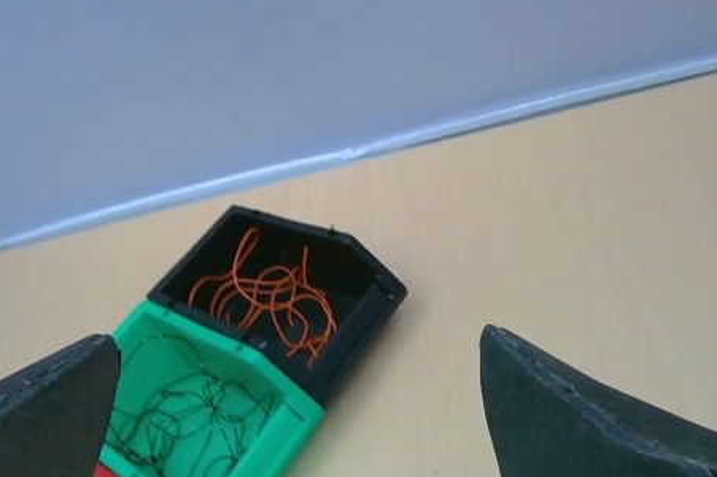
Estimate the straight-line distance from the gripper tips to the black plastic bin at column 358, row 285. Measure in cm.
Answer:
roughly 36.7 centimetres
Work out how far the gripper fingertips are from the green plastic bin at column 210, row 422. Measure in cm.
Answer:
roughly 38.4 centimetres
